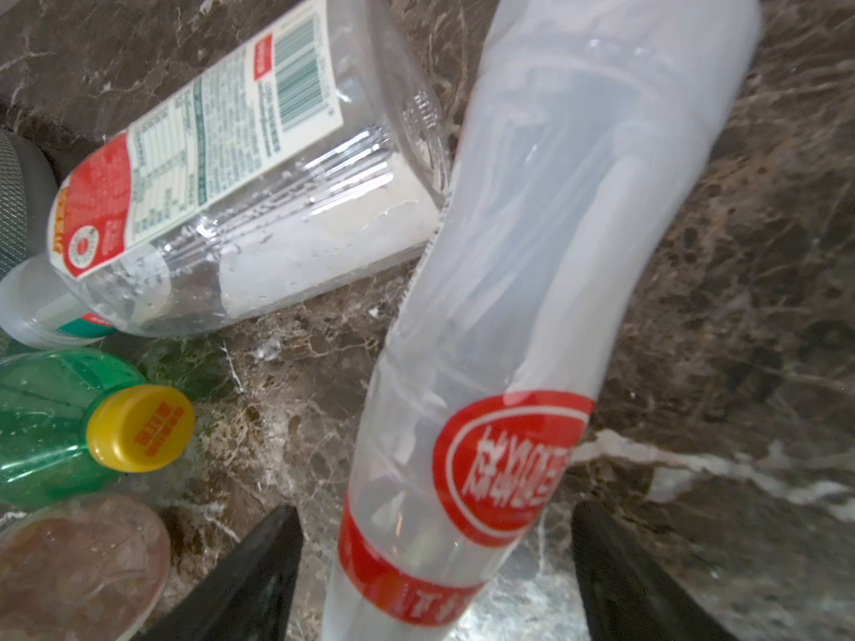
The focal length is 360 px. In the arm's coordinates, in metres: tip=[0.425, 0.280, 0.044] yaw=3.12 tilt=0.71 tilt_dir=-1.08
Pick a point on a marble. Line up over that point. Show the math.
Marble: pixel (763, 450)
Where the gripper would land: (436, 522)
Gap right in the image ≈ 0.080 m
Gap up in the image ≈ 0.019 m
Image right, in the arm's axes = (cos(yaw), sin(yaw)) = (cos(3.12), sin(3.12)) = (-1.000, 0.022)
Image up, in the arm's axes = (-sin(yaw), cos(yaw)) = (-0.022, -1.000)
Move = gap right * image right + gap up * image up = 0.080 * (-1.000, 0.022) + 0.019 * (-0.022, -1.000) = (-0.080, -0.017) m
Target = tip + move = (0.425, 0.280) + (-0.080, -0.017) = (0.345, 0.263) m
Length of the move = sqrt((-0.080)^2 + (-0.017)^2) = 0.082 m
Lined up to begin with (within 0.02 m)? 0.082 >= 0.02, so no
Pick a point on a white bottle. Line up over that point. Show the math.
White bottle: pixel (609, 83)
Where the gripper would land: (436, 522)
Gap right in the image ≈ 0.045 m
Gap up in the image ≈ 0.090 m
Image right, in the arm's axes = (cos(yaw), sin(yaw)) = (cos(3.12), sin(3.12)) = (-1.000, 0.022)
Image up, in the arm's axes = (-sin(yaw), cos(yaw)) = (-0.022, -1.000)
Move = gap right * image right + gap up * image up = 0.045 * (-1.000, 0.022) + 0.090 * (-0.022, -1.000) = (-0.047, -0.089) m
Target = tip + move = (0.425, 0.280) + (-0.047, -0.089) = (0.378, 0.191) m
Length of the move = sqrt((-0.047)^2 + (-0.089)^2) = 0.101 m
Lined up to begin with (within 0.02 m)? 0.101 >= 0.02, so no
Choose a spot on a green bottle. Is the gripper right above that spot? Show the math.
Green bottle: pixel (39, 423)
Where the gripper would land: (436, 522)
Gap right in the image ≈ -0.155 m
Gap up in the image ≈ 0.018 m
Image right, in the arm's axes = (cos(yaw), sin(yaw)) = (cos(3.12), sin(3.12)) = (-1.000, 0.022)
Image up, in the arm's axes = (-sin(yaw), cos(yaw)) = (-0.022, -1.000)
Move = gap right * image right + gap up * image up = -0.155 * (-1.000, 0.022) + 0.018 * (-0.022, -1.000) = (0.155, -0.021) m
Target = tip + move = (0.425, 0.280) + (0.155, -0.021) = (0.580, 0.259) m
Length of the move = sqrt(0.155^2 + (-0.021)^2) = 0.156 m
Lined up (within 0.02 m)? 0.156 >= 0.02, so no
